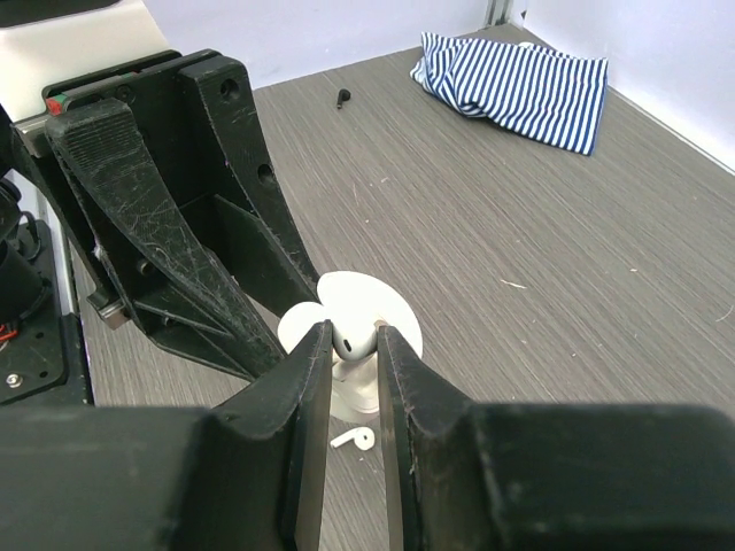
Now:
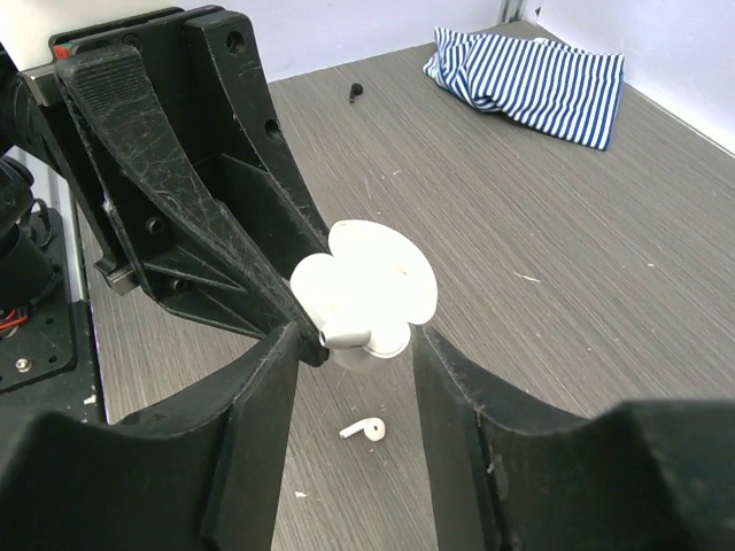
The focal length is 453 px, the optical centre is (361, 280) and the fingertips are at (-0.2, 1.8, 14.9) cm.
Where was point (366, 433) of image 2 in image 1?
[356, 443]
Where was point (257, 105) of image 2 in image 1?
[250, 150]
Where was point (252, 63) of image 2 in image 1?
[246, 109]
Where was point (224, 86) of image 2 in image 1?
[217, 134]
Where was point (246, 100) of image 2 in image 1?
[239, 146]
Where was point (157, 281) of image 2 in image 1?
[148, 317]
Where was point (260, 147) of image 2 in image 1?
[251, 193]
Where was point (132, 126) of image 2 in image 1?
[122, 181]
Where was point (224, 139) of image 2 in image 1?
[217, 181]
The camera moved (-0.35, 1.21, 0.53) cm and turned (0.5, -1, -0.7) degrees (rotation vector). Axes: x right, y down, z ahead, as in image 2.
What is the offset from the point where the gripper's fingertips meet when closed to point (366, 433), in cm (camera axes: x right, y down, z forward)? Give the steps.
Match in image 1: (356, 443)
Lens distortion: small
Corrected for the turn = (356, 443) rotated by (-0.5, 1, 0.7) degrees = (362, 447)
Shift in y = 447 - 433 = 14 px
Pixels from centre = 447 - 280 = 167 px
Depth = (focal length · move down - pixels from centre · move ahead) / shift = (453 · 1.21 - 167 · 0.53) / 14 = (548.13 - 88.51) / 14 = 459.62 / 14 = 32.8 cm
Right of the camera = (x - centre x) · depth / focal length = (366 - 361) · 32.8 / 453 = 0.4 cm
Down from the camera = (y - centre y) · depth / focal length = (433 - 280) · 32.8 / 453 = 11.1 cm
From the fingertips = (right, down, depth) - fingertips = (0.4, 11.1, 32.8) - (-0.2, 1.8, 14.9) = (0.6, 9.3, 17.9) cm
Between the fingers? no
